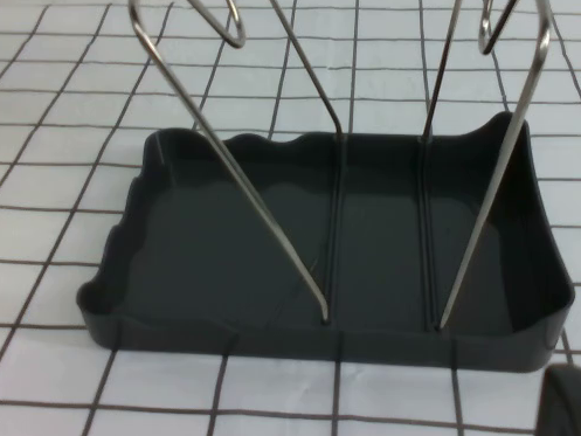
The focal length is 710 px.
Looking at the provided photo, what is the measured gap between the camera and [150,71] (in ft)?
1.631

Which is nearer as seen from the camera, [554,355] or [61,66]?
[554,355]

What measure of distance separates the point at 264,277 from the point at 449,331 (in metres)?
0.093

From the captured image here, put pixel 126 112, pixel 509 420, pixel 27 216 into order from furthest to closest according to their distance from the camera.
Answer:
1. pixel 126 112
2. pixel 27 216
3. pixel 509 420

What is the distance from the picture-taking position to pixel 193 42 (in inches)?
20.78

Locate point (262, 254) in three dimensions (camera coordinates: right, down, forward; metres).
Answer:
(-0.014, 0.019, 0.361)

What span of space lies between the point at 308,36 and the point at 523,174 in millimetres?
216

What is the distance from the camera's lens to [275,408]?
0.296 meters

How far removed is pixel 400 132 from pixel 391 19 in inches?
5.72

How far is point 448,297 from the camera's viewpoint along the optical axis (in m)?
0.334

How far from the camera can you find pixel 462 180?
1.312 feet

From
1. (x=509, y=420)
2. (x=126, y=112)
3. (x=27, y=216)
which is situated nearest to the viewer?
(x=509, y=420)

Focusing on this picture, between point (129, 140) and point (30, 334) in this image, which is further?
point (129, 140)

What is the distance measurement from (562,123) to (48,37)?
1.211 ft

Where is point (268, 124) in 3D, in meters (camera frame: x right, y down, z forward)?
(-0.014, -0.059, 0.450)

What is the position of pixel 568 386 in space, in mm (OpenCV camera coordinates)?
(41, 25, 104)

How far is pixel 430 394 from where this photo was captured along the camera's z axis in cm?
30.0

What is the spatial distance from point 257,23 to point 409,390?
339 mm

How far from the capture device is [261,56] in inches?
20.15

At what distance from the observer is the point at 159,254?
1.190 feet

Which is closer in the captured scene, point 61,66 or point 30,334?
point 30,334

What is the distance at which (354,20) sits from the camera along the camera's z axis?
0.544m

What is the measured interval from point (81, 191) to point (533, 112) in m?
0.281
